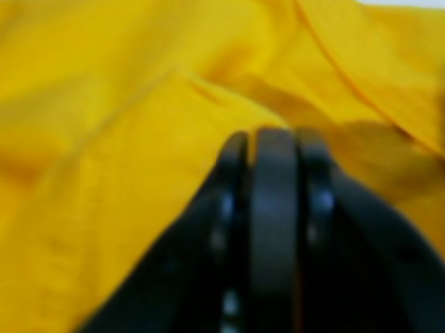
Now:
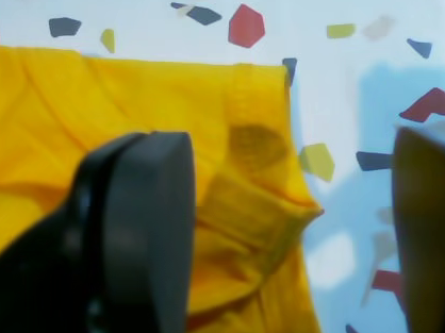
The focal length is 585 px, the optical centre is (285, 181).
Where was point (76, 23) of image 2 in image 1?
out of view
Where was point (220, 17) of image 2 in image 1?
out of view
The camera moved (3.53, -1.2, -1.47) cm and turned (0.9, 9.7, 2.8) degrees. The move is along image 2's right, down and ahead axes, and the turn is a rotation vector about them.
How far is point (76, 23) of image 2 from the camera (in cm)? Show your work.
Same point in image 1: out of view, so can't triangulate
Depth ≈ 20.2 cm
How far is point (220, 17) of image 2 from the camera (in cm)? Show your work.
Same point in image 1: out of view, so can't triangulate
Depth ≈ 20.2 cm
